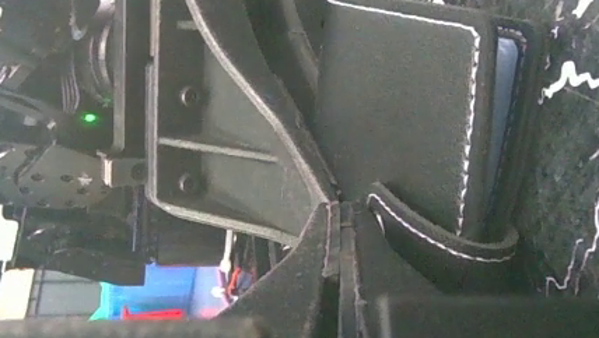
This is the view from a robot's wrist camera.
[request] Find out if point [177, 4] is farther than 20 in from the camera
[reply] no
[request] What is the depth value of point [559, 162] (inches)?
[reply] 3.4 in
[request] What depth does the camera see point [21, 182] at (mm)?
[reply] 317 mm
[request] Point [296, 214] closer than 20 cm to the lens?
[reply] yes
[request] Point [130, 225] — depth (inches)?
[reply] 16.7 in
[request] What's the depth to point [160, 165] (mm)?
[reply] 193 mm
